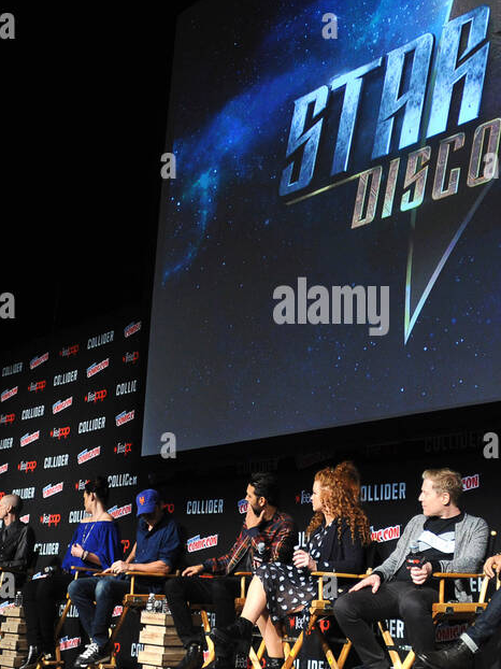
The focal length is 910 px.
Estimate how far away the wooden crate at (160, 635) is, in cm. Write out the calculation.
Endpoints: (138, 639), (182, 644)
Actual span ≈ 23.8 cm
Span in pixels = √((182 - 138)² + (644 - 639)²) = 44 px
Depth = focal length × actual span / span in pixels = 910 × 23.8 / 44 = 492.2 cm
